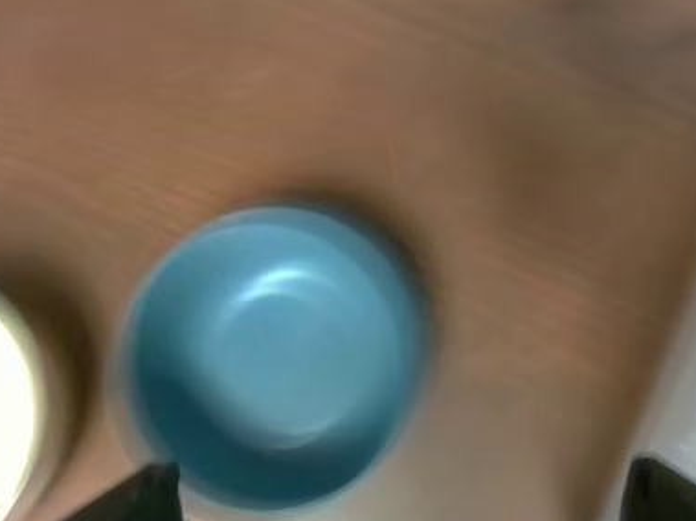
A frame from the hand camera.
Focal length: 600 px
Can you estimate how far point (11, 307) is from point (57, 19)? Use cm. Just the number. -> 21.8
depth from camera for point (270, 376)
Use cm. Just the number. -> 38.6
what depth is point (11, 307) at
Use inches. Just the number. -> 16.9
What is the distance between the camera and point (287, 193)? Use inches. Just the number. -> 16.3
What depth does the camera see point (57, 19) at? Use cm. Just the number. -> 46.7
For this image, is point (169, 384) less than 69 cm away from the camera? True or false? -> True.
